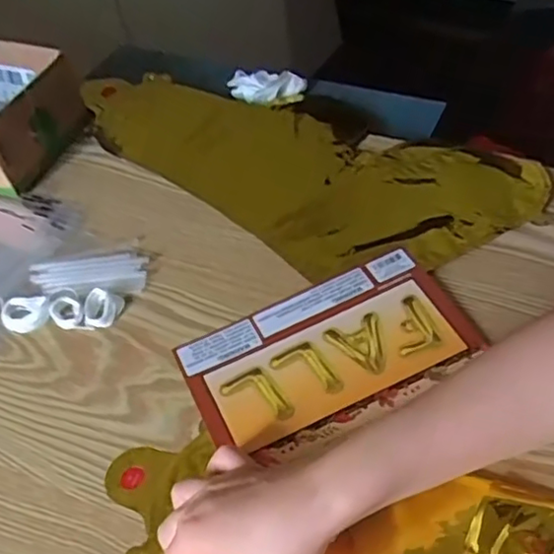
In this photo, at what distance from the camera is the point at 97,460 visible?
1.355 feet

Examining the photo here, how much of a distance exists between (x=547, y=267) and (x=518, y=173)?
10.8 centimetres

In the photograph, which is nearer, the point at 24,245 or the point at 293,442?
the point at 293,442

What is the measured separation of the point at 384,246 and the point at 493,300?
0.09 metres

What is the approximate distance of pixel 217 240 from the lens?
0.54 meters

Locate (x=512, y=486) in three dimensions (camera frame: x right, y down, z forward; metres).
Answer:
(0.139, 0.124, 0.352)

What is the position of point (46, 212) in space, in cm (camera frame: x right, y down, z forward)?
(-20.1, -5.3, 59.6)

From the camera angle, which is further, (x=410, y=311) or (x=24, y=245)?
(x=24, y=245)

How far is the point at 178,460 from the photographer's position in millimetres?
395

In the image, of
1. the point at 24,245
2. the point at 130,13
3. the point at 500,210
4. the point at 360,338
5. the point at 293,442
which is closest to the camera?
the point at 293,442

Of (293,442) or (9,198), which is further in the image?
(9,198)

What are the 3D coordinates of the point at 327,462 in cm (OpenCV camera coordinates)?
(2.5, 9.2, 30.1)

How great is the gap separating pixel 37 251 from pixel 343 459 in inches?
14.51

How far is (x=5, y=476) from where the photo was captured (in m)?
0.41

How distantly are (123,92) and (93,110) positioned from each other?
3.6cm

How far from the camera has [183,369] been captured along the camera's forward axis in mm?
454

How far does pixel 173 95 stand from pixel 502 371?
486mm

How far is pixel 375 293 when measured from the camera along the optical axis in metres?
0.47

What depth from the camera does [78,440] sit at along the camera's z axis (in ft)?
1.40

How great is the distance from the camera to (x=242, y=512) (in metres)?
0.30

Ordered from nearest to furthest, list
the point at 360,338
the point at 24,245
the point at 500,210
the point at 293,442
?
the point at 293,442 → the point at 360,338 → the point at 500,210 → the point at 24,245

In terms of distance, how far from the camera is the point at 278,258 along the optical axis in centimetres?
51.0

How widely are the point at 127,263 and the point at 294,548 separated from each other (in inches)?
11.97
